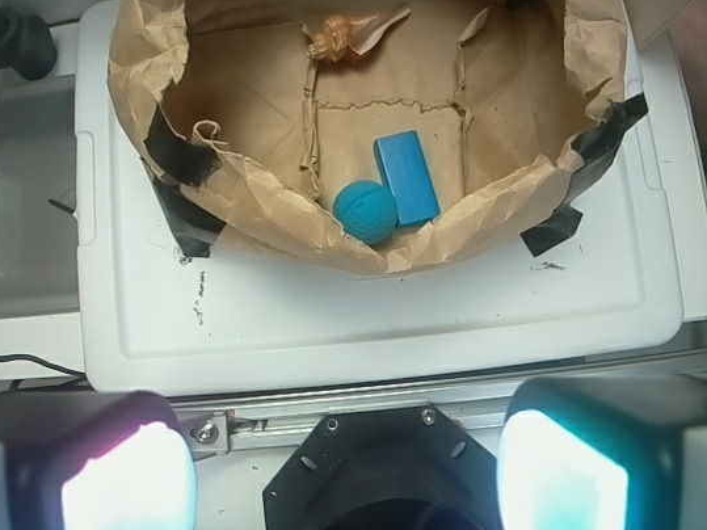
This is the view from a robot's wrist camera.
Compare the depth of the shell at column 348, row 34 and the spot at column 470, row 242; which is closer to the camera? the spot at column 470, row 242
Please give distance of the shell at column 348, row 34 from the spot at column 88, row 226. 221 millimeters
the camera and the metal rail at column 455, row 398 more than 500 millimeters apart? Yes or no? no
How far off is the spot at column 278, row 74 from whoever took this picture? 301 millimeters
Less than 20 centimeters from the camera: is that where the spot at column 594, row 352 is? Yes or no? no
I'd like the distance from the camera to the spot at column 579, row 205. 302 millimeters
